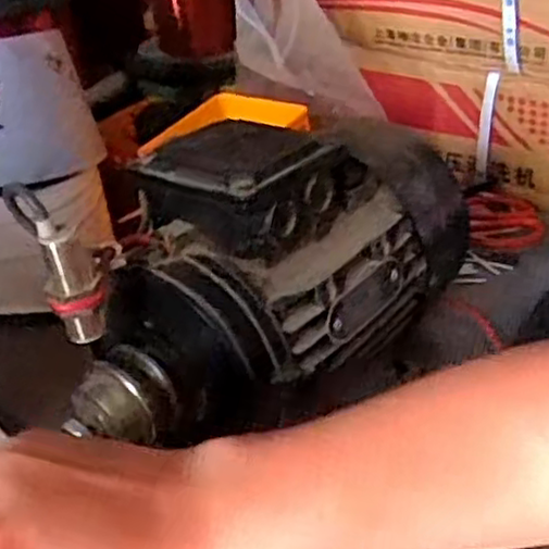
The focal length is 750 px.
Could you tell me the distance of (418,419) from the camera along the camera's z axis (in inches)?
11.26

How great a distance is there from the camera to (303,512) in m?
0.26

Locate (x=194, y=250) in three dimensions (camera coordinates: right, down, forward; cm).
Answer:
(-4.0, -1.2, 39.6)

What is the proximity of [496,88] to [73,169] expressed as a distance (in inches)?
14.11

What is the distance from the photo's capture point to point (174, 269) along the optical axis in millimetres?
391

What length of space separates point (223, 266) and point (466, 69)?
14.57 inches

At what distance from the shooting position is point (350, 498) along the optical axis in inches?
10.41

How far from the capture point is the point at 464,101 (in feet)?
2.20

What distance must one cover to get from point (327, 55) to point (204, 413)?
1.168 feet

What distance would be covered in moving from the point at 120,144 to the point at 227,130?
0.26 m

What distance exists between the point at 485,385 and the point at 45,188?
371 mm

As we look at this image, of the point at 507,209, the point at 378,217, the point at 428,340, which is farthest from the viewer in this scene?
the point at 507,209

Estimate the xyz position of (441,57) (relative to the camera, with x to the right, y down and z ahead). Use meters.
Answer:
(0.151, -0.195, 0.664)

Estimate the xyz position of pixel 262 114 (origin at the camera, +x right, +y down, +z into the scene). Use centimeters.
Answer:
(-0.9, -13.2, 62.5)

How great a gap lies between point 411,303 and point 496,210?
0.771ft

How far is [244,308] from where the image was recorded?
387 millimetres

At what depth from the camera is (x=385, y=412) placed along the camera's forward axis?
0.946 ft

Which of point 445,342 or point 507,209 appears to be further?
point 507,209

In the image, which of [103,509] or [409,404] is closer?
[103,509]

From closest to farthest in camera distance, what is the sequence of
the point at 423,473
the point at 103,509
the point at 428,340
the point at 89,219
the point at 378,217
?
the point at 103,509 → the point at 423,473 → the point at 378,217 → the point at 428,340 → the point at 89,219

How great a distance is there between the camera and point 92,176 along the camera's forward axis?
0.59 metres

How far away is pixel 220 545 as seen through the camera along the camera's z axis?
25.0cm
